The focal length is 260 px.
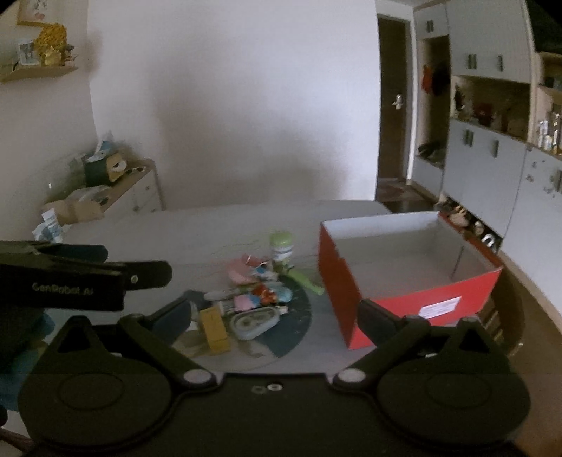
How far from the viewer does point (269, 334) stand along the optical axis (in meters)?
0.398

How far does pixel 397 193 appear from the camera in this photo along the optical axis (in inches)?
108.61

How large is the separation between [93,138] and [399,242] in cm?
155.0

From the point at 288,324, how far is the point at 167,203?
4.217 ft

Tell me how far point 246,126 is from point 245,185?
331 millimetres

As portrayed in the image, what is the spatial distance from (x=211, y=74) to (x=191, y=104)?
19.0cm

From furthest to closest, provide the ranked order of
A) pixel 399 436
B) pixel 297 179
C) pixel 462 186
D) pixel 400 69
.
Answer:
pixel 400 69 > pixel 462 186 > pixel 297 179 > pixel 399 436

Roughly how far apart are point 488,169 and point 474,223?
1.823ft

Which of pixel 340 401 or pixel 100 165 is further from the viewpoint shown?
pixel 100 165

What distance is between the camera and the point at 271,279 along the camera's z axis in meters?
0.492

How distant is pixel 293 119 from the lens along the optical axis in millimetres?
1267

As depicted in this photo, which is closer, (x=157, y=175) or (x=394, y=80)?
(x=157, y=175)

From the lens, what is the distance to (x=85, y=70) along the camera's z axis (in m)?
0.930

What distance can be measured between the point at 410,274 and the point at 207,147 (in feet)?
3.905

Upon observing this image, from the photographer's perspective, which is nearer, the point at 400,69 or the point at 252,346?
the point at 252,346

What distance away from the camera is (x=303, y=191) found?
148.2cm

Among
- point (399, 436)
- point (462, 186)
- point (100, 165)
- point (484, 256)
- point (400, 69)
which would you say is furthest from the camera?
point (400, 69)

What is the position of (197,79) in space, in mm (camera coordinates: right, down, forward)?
(-401, -823, 1113)

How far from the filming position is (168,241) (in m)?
0.649

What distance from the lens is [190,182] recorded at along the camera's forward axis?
1.401 m

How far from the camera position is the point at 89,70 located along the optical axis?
965 mm

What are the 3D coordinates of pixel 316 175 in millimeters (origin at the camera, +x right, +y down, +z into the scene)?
(228, -363, 1438)

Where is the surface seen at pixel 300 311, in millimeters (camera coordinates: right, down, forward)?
(43, 123, 433)
